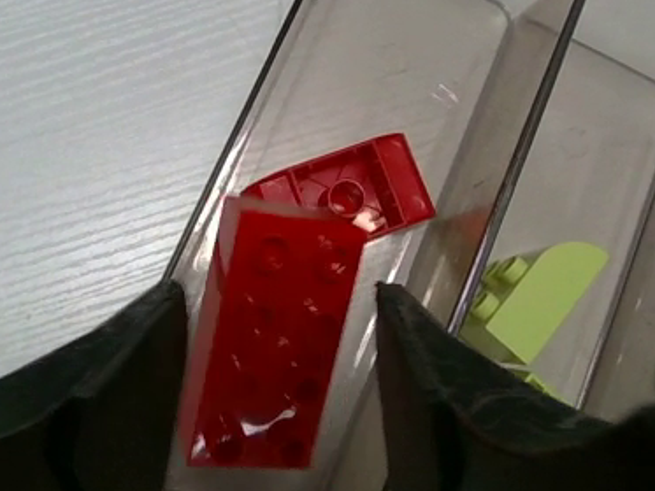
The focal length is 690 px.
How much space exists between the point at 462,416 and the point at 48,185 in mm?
197

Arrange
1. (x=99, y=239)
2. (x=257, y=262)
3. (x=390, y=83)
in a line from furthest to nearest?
(x=390, y=83) → (x=99, y=239) → (x=257, y=262)

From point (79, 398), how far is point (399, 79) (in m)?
0.204

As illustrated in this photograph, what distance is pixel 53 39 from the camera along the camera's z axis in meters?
0.238

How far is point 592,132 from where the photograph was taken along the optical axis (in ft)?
0.898

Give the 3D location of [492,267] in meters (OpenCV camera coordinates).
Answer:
(0.059, 0.008, 0.250)

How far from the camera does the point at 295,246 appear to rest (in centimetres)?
16.1

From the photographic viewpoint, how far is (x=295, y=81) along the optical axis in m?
0.253

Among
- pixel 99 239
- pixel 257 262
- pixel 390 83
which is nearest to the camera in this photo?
pixel 257 262

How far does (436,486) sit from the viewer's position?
80 mm

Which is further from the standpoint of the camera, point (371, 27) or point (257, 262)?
point (371, 27)

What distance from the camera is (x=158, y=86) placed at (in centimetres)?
24.4

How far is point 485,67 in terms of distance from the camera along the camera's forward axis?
0.268m

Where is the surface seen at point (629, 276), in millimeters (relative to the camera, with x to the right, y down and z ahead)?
(116, 12, 268)

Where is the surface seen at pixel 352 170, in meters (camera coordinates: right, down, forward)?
(0.008, -0.025, 0.228)

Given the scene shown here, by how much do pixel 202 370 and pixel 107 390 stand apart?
0.071 m

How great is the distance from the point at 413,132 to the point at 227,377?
0.136 meters

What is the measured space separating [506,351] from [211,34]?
0.499 feet

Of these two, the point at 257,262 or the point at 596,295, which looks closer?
the point at 257,262

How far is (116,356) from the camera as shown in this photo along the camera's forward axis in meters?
0.098

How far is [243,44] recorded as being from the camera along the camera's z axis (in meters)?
0.251

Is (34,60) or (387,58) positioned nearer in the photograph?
(34,60)

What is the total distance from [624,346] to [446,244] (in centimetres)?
8.1
